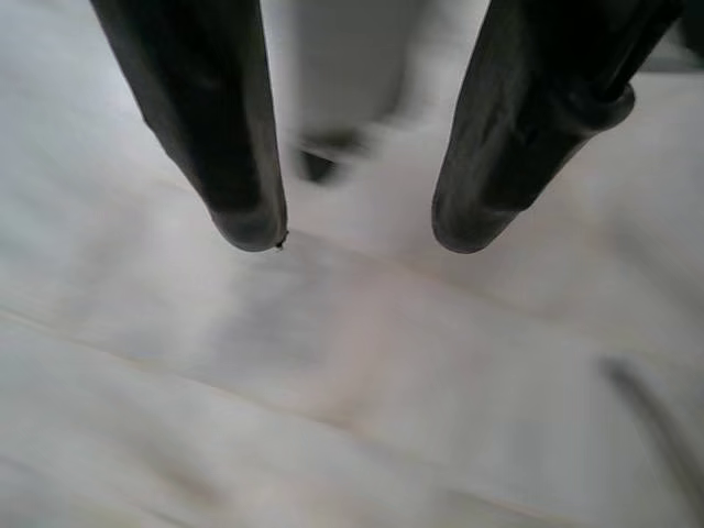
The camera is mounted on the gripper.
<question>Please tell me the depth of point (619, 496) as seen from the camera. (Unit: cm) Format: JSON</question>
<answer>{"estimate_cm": 70.2}</answer>
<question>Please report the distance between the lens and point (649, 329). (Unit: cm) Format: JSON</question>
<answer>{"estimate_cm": 69.3}</answer>
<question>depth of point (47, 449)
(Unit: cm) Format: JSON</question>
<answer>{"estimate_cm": 69.4}</answer>
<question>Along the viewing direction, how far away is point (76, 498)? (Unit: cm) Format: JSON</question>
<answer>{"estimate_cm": 70.2}</answer>
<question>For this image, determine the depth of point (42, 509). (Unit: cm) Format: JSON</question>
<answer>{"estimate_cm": 70.6}</answer>
